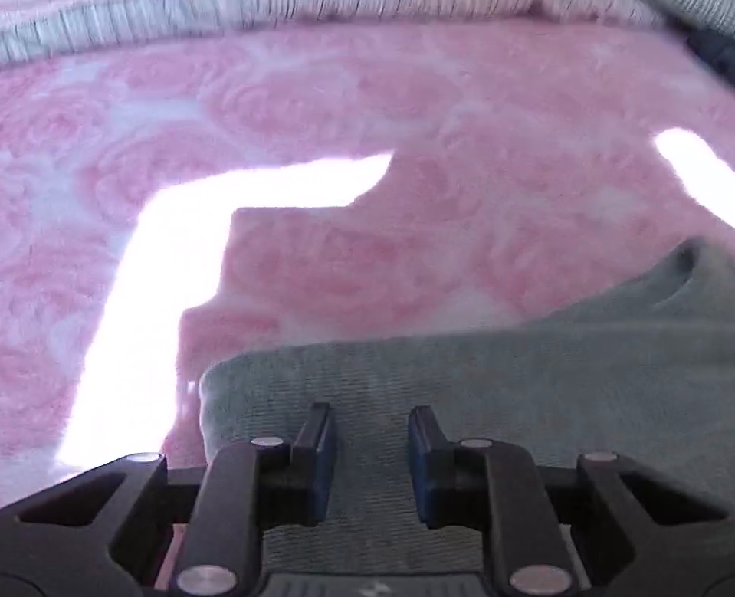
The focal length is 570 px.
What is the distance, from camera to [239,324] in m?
0.26

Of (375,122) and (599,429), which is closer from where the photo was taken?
(599,429)

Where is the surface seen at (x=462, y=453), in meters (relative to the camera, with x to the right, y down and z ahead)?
(0.018, 0.029, 0.102)

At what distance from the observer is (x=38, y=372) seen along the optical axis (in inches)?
8.71

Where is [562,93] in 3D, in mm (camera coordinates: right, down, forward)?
(195, -204, 523)

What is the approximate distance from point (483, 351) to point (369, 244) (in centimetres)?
12.6

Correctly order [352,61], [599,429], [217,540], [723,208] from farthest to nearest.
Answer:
[352,61] → [723,208] → [599,429] → [217,540]

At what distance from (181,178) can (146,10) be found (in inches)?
10.73

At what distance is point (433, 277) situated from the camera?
296 mm

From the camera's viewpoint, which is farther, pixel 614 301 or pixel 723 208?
pixel 723 208

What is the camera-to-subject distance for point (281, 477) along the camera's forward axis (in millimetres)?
99

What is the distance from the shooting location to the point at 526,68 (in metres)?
0.56

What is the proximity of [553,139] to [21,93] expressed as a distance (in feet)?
1.55

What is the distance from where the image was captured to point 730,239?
35.8 cm

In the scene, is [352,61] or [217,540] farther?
[352,61]

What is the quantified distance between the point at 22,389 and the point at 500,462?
0.687ft

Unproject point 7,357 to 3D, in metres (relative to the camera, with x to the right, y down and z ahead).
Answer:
(-0.166, 0.029, 0.224)

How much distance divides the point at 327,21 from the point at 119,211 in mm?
398

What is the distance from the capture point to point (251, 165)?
0.36m

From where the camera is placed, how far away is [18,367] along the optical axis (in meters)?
0.22

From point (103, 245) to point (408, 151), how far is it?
220mm

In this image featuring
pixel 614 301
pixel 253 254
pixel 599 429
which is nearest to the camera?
pixel 599 429

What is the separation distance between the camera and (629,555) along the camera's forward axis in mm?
65
